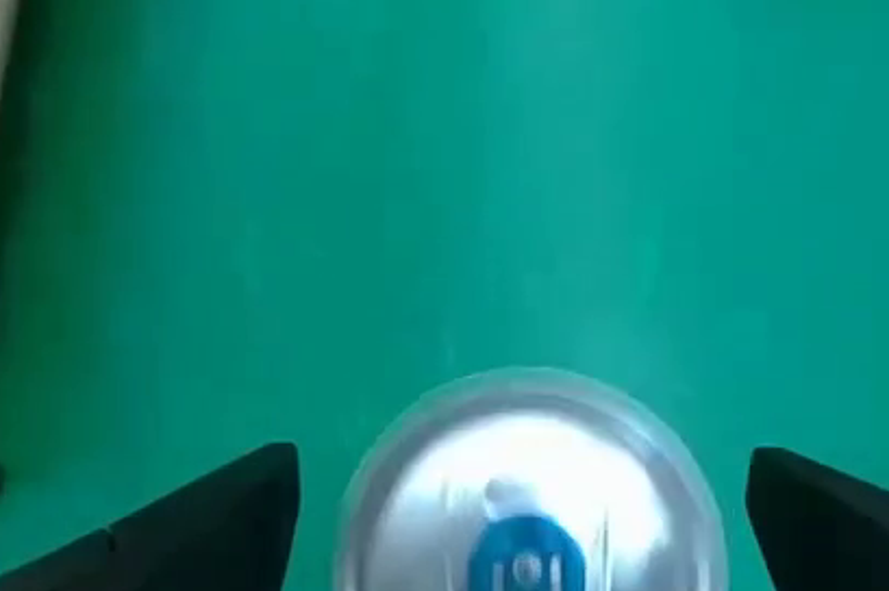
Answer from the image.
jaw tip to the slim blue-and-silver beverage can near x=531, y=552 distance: 0.6 inches
